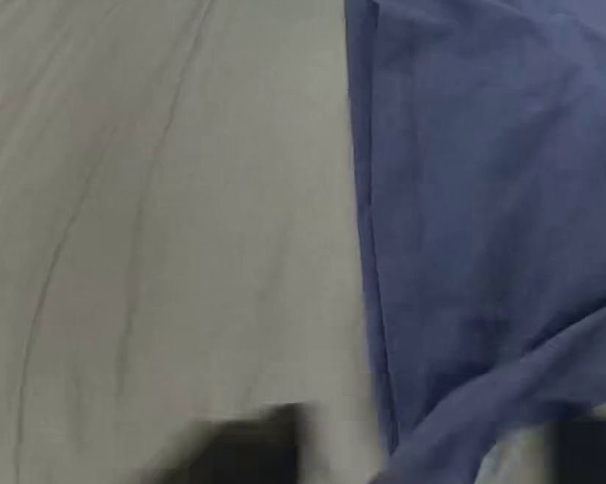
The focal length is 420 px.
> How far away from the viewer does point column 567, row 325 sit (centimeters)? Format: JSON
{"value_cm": 13.6}
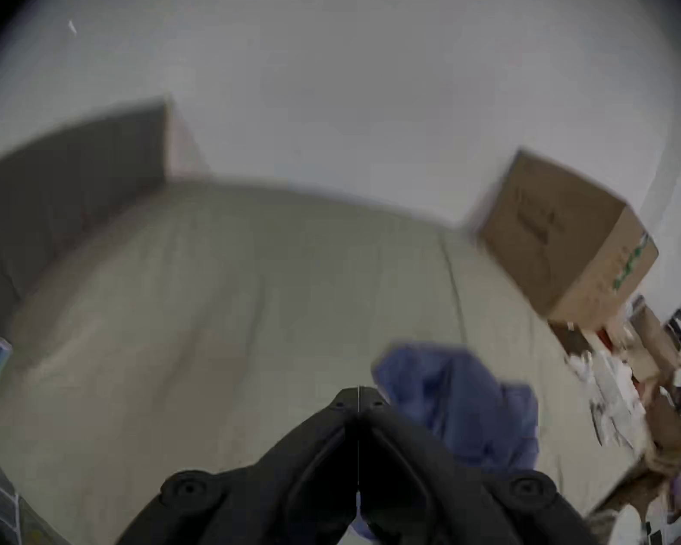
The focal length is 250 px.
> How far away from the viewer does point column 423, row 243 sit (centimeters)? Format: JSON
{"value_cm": 81.1}
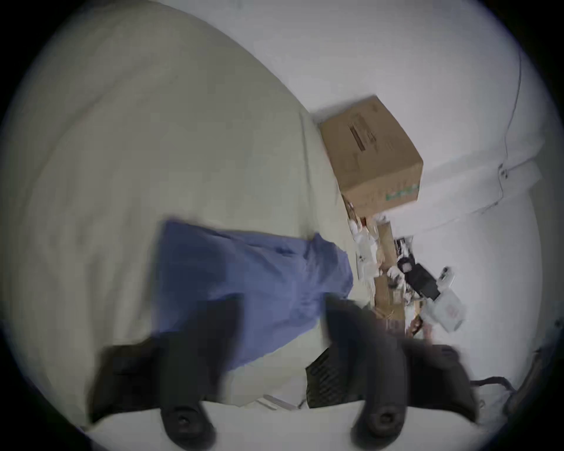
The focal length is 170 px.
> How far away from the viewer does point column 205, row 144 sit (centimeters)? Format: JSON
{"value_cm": 20.9}
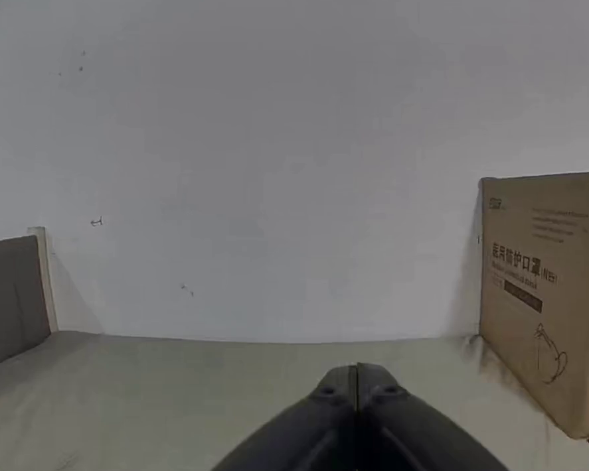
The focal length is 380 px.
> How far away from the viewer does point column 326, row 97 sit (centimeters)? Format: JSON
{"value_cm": 106.4}
